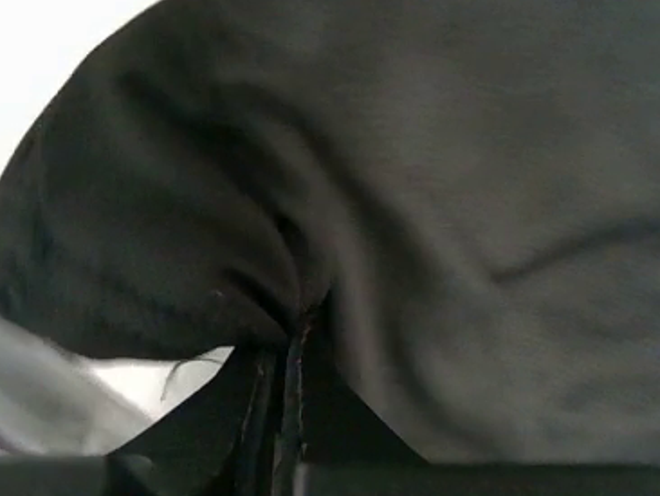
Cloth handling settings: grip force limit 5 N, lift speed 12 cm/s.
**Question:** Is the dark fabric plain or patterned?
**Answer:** The dark fabric looks plain, with only folds and creases showing.

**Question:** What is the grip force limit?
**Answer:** The grip force limit is 5 N.

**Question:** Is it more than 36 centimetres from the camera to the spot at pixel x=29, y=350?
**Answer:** nope

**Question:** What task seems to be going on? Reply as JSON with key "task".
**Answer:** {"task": "handling a piece of dark fabric"}

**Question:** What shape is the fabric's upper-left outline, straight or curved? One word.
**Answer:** Curved

